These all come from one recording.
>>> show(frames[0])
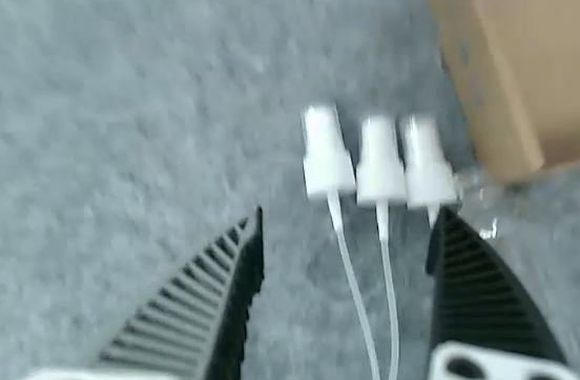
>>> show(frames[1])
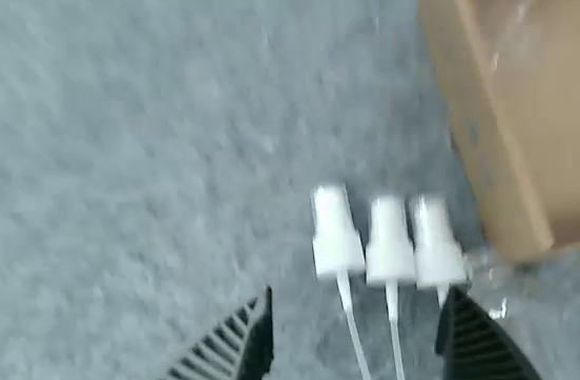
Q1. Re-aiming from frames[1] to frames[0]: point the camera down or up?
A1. Down

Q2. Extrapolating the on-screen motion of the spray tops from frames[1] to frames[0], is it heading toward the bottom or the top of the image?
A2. The top

